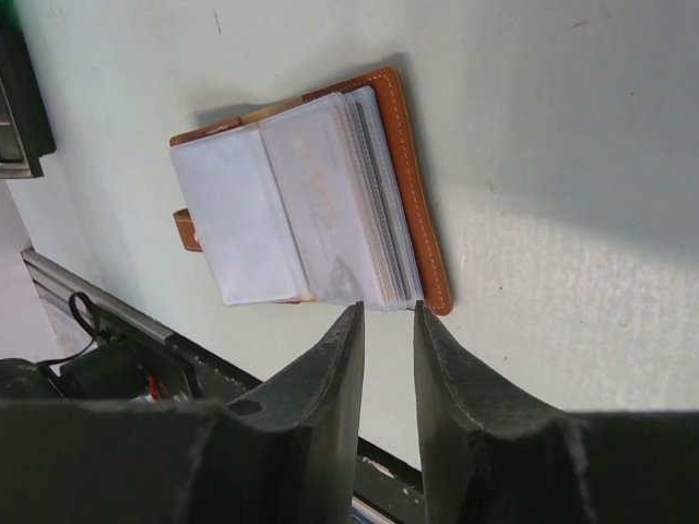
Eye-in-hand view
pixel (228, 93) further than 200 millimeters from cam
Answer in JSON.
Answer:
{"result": true}
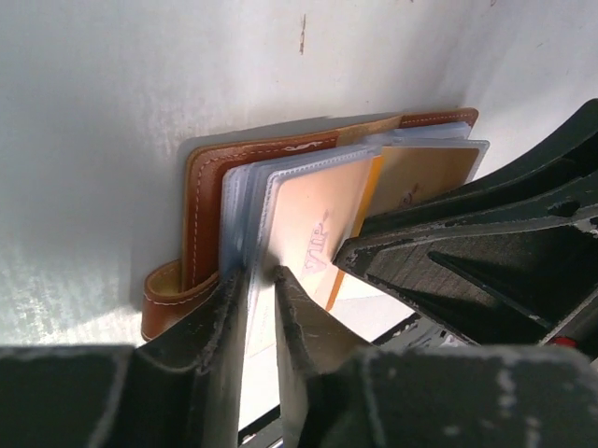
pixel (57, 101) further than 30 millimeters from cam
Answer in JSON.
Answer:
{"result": true}
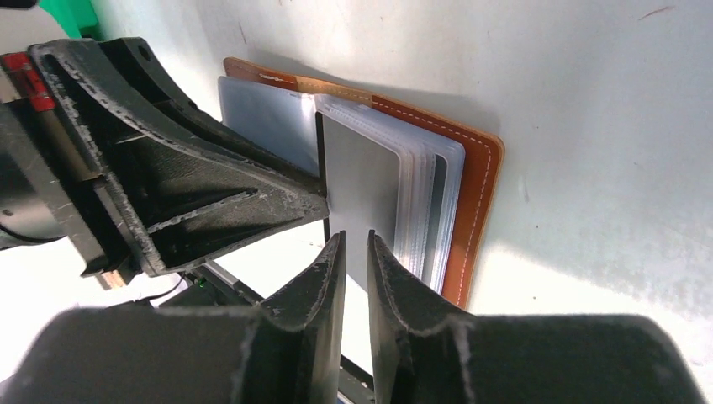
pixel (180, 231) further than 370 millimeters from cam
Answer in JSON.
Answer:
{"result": false}
